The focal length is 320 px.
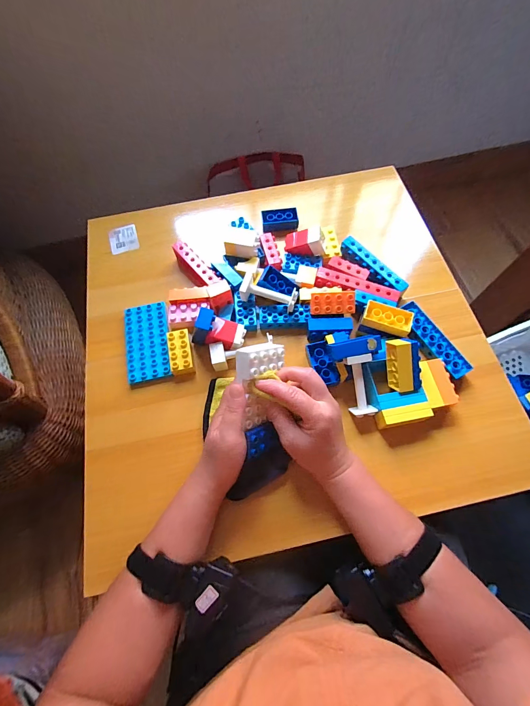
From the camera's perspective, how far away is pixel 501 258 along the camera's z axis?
1135 millimetres

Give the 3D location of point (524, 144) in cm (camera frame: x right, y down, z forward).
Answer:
(101.2, -81.1, 125.9)

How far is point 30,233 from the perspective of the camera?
1.227 m

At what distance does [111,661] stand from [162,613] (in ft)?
0.164

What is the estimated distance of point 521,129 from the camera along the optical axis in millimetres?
1426

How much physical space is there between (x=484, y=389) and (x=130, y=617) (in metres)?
0.509

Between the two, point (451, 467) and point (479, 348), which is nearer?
point (451, 467)

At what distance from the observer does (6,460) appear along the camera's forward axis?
0.618m

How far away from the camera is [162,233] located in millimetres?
594

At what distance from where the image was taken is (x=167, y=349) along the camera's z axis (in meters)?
0.480

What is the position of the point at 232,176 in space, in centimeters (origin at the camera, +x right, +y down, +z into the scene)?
(-10.1, -54.9, 100.4)

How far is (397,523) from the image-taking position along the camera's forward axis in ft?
1.152

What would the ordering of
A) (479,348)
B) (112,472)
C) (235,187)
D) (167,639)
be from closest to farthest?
(167,639), (112,472), (479,348), (235,187)

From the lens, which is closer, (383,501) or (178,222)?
(383,501)

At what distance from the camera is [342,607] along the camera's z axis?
0.384 m

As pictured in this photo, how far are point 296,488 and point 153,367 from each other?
26.0 centimetres

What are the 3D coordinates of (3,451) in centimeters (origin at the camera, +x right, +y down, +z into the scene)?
(-48.2, 18.2, 59.4)

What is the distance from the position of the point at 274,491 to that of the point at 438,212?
140.1 cm

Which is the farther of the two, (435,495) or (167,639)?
(435,495)

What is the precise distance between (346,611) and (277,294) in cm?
41.0

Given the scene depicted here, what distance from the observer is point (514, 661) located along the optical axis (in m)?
0.275

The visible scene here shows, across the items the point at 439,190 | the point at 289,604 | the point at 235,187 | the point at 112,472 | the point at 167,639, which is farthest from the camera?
the point at 439,190

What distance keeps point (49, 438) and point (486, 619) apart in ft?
2.335
